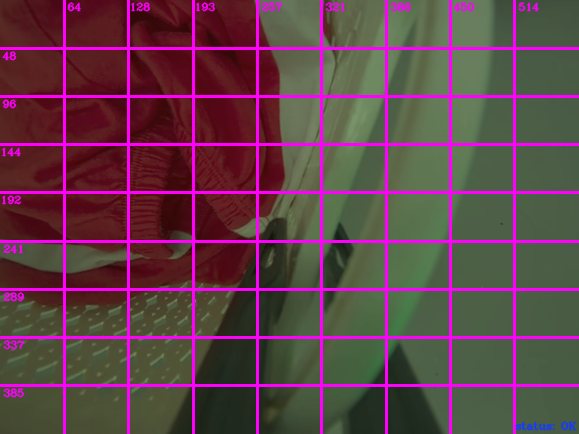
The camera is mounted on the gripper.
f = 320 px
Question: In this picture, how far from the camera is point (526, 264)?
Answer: Depth: 24.0 cm.

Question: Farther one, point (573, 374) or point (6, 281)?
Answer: Point (573, 374) is the farther one.

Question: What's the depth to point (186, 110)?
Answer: 15.7 cm from the camera.

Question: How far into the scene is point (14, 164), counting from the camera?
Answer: Maybe 16.0 cm.

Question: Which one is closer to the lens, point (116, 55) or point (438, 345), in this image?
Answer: It looks like point (116, 55) is nearer.

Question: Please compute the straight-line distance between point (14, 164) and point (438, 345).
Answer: Straight line: 30.1 cm.

